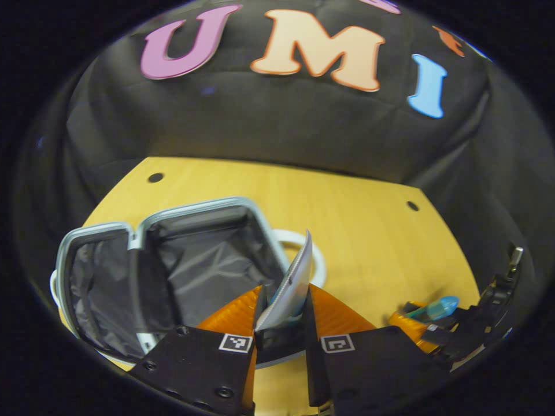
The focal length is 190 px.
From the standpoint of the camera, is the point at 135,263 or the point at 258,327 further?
the point at 135,263

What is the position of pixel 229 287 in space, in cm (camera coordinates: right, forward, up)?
(-8.3, 27.7, -15.1)

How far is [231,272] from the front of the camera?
30.0 cm

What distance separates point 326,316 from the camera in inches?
3.04

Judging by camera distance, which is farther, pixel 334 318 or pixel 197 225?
pixel 197 225

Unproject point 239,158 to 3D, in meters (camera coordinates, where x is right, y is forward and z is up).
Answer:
(-0.126, 0.580, 0.187)

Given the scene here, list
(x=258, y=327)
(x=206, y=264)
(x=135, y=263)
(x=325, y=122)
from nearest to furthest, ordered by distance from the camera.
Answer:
1. (x=258, y=327)
2. (x=135, y=263)
3. (x=206, y=264)
4. (x=325, y=122)

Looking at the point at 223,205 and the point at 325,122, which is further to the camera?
the point at 325,122

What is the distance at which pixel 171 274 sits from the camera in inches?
10.70

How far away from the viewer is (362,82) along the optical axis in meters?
0.329

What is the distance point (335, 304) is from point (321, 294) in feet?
0.055

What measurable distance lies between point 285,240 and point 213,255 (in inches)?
5.81

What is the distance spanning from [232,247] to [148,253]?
0.159m

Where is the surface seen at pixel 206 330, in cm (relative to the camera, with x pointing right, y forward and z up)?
(-3.2, 5.9, -5.9)

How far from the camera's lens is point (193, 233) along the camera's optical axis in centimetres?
33.4

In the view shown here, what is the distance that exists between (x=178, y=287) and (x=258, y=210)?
0.212 meters

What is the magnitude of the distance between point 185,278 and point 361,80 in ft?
2.068

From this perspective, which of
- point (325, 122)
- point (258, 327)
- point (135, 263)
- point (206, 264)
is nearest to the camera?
point (258, 327)

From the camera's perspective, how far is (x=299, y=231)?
408mm

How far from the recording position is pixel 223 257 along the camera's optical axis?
0.318 metres

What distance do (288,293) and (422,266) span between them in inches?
19.05

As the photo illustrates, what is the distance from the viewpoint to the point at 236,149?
1.814 ft

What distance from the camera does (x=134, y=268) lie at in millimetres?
201
